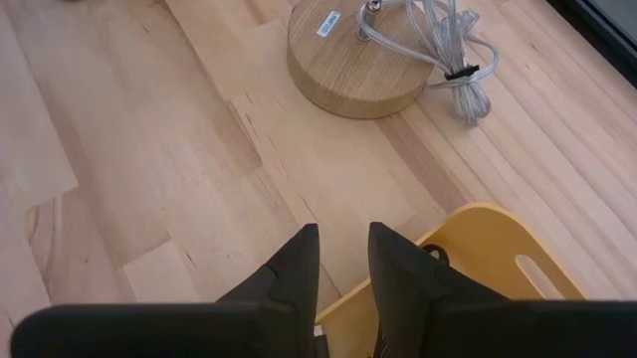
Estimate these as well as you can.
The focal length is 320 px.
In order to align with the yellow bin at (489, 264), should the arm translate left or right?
right
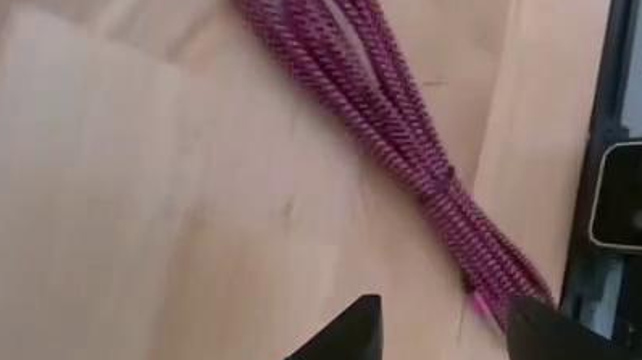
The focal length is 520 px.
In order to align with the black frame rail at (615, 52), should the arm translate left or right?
right
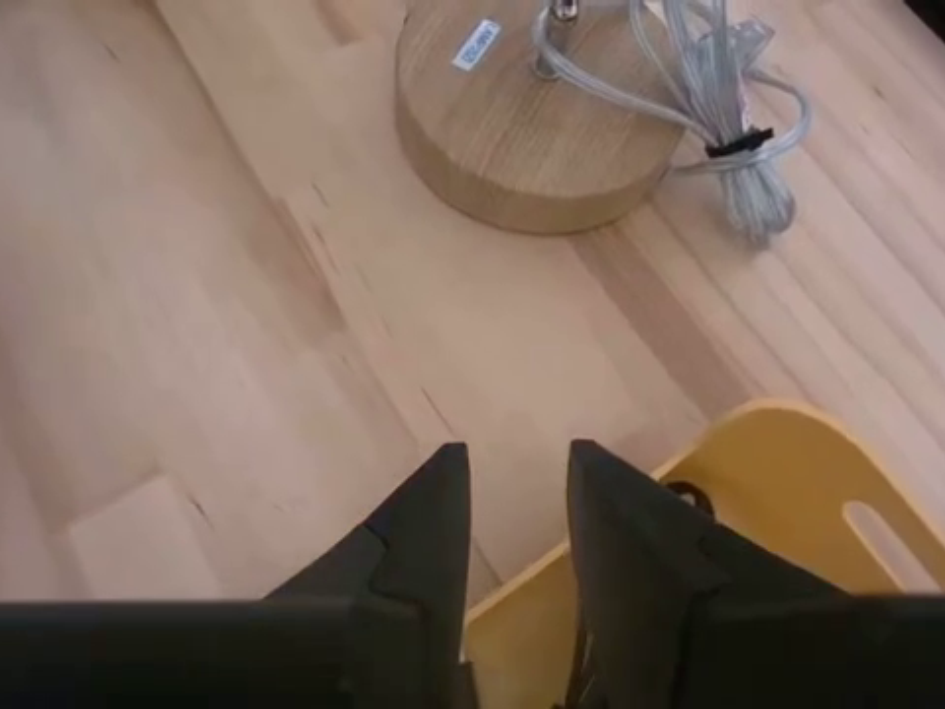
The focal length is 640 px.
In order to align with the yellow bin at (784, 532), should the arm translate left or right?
right
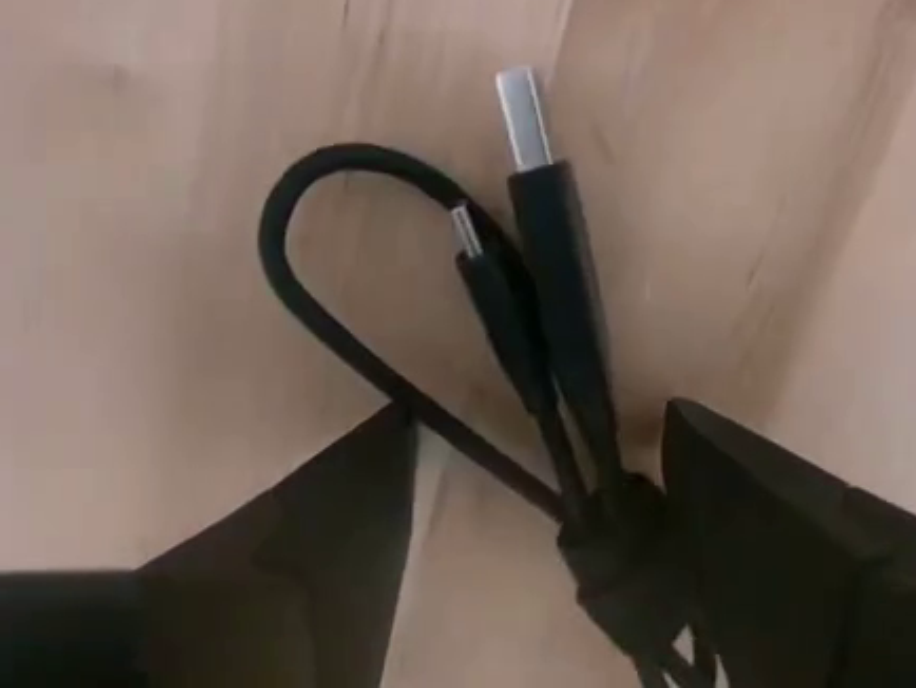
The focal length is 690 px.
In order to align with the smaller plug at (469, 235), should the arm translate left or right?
left
